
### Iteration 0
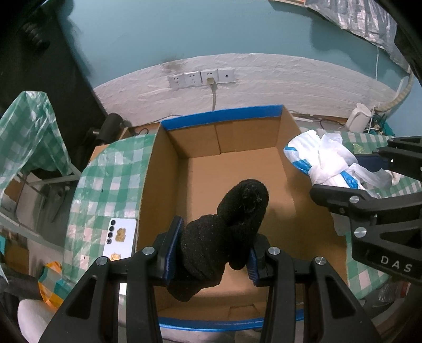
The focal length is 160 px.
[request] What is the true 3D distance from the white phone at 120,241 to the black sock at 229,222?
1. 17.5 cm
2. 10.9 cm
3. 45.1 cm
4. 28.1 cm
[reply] 4
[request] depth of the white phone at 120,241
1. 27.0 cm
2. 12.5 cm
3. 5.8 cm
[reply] 1
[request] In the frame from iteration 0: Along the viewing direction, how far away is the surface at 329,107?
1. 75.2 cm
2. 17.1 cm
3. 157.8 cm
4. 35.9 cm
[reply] 1
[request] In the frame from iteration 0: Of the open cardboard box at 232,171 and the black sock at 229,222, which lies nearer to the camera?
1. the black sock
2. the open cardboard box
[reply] 1

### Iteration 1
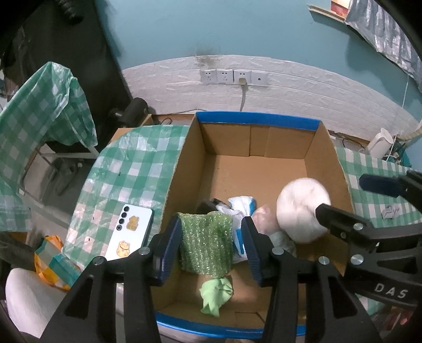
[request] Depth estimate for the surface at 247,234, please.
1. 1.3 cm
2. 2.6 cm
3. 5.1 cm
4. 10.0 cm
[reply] 4
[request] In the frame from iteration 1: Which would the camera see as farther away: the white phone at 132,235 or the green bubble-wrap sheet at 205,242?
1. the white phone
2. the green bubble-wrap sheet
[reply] 1
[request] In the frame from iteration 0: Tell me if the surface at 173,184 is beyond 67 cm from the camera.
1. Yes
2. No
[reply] 2
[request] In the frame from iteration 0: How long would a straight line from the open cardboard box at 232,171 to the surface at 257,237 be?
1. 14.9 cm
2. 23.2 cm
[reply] 2
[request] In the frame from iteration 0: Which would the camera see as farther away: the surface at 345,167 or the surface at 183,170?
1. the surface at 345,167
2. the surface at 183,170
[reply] 2
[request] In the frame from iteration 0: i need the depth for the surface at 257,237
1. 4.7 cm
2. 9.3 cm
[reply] 2
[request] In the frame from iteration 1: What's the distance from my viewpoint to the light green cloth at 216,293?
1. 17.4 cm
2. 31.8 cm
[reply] 1
